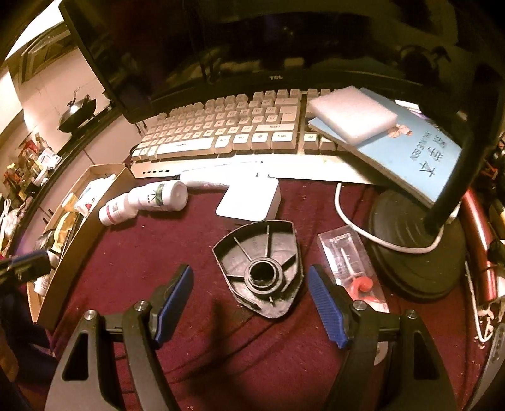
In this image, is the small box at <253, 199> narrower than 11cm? Yes.
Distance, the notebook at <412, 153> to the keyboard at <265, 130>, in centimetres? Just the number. 16.2
